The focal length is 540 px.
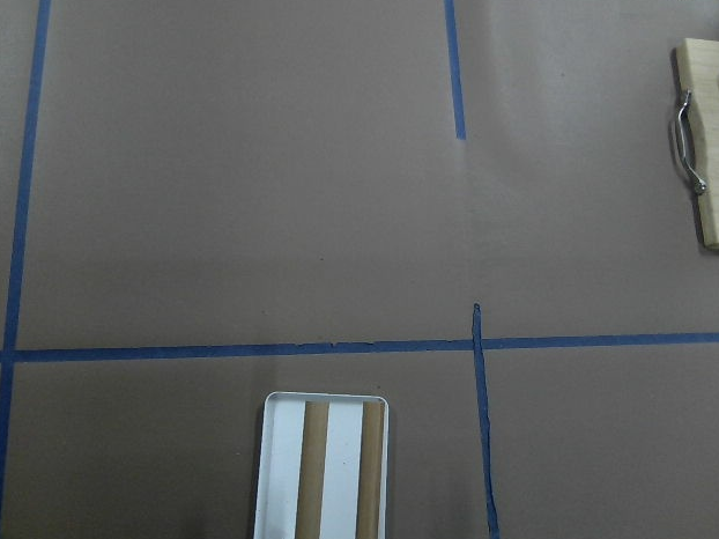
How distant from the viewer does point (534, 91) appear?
22.41 inches

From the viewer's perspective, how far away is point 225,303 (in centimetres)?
47.7

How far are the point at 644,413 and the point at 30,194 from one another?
596 millimetres

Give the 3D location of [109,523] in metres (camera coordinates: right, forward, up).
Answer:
(-0.199, 0.426, -0.202)

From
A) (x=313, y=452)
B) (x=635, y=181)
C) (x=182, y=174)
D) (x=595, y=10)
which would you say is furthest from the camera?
(x=595, y=10)

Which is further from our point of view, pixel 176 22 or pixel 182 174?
pixel 176 22

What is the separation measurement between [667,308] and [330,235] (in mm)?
345

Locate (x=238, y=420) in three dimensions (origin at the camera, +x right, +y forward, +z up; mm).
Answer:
(-102, 456, -128)

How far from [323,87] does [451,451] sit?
367 millimetres

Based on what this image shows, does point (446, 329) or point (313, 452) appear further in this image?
point (446, 329)

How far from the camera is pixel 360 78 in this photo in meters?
0.544

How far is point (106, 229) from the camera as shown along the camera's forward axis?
1.561ft

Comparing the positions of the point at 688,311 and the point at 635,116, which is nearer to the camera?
the point at 688,311

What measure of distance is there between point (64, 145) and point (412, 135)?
324 mm

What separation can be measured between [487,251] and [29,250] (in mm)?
412

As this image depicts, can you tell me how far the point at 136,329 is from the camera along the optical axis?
18.15 inches

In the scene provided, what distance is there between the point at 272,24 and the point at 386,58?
0.120 metres

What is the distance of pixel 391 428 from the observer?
0.473 meters

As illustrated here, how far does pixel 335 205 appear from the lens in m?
0.511

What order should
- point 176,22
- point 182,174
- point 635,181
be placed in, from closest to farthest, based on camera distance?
point 182,174
point 176,22
point 635,181

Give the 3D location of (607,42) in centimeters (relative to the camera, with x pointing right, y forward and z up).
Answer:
(27.6, 59.7, 25.3)

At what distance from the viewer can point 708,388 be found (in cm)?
52.3

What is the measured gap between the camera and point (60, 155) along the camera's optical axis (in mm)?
484
